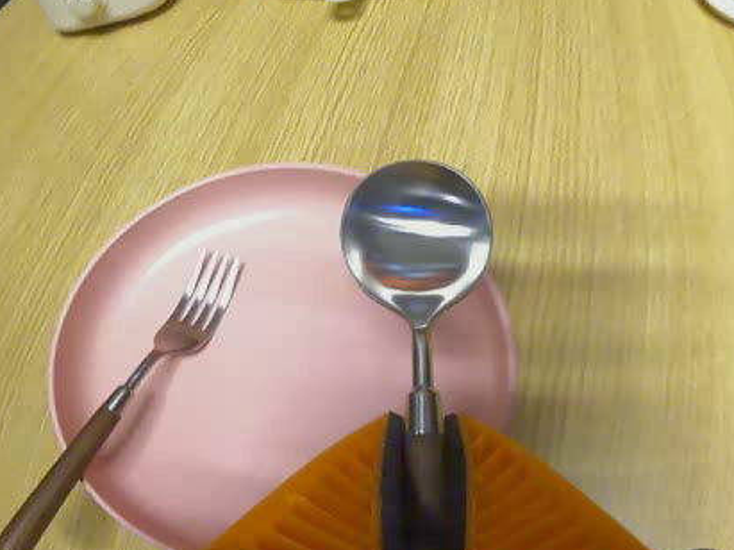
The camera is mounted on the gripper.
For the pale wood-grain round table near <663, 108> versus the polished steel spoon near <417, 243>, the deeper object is the pale wood-grain round table.
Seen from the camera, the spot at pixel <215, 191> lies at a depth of 28 cm.
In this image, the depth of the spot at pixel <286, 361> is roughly 26 cm.
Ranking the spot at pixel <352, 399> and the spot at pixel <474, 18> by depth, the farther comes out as the spot at pixel <474, 18>.
